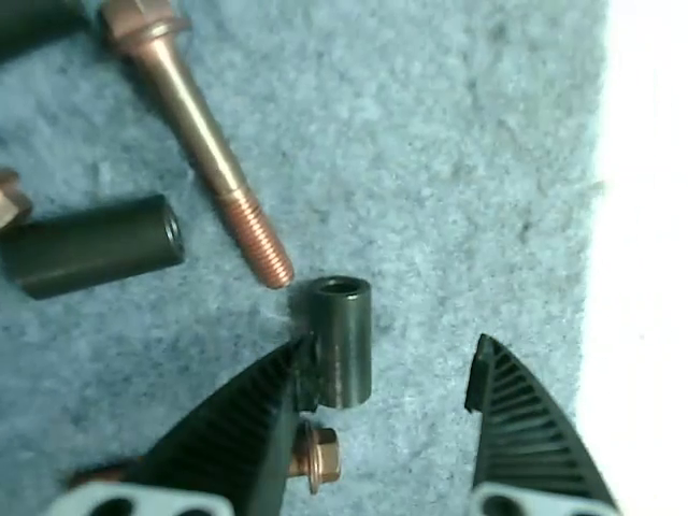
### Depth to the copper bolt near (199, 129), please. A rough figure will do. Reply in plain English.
The copper bolt near (199, 129) has a depth from the camera of 0.11 m.

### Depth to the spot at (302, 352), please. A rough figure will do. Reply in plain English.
The spot at (302, 352) has a depth from the camera of 0.12 m.

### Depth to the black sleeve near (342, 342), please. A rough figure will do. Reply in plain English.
The black sleeve near (342, 342) has a depth from the camera of 0.13 m.

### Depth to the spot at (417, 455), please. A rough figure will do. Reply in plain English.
The spot at (417, 455) has a depth from the camera of 0.17 m.

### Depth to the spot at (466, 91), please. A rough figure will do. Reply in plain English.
The spot at (466, 91) has a depth from the camera of 0.14 m.

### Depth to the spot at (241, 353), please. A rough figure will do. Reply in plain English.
The spot at (241, 353) has a depth from the camera of 0.14 m.

